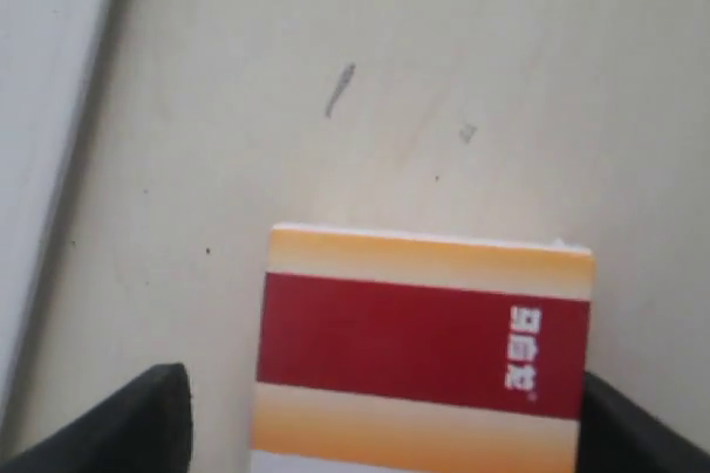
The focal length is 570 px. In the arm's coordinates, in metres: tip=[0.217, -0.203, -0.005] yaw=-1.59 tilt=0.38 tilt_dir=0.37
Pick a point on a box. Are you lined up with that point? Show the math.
Box: at (422, 388)
Going straight down, the gripper lands at: (380, 408)
Gap right in the picture ≈ 0.010 m
Gap up in the picture ≈ 0.010 m
Picture right, in the arm's axes = (cos(yaw), sin(yaw)) = (cos(-1.59), sin(-1.59)) = (-0.019, -1.000)
Picture up, in the arm's axes = (-sin(yaw), cos(yaw)) = (1.000, -0.019)
Move = gap right · picture right + gap up · picture up = 0.010 · (-0.019, -1.000) + 0.010 · (1.000, -0.019) = (0.010, -0.010) m
Goal = tip + move = (0.217, -0.203) + (0.010, -0.010) = (0.227, -0.213) m
Distance to move = √(0.010² + (-0.010)²) = 0.014 m
Lined up (within 0.02 m)? 0.014 < 0.02, so yes
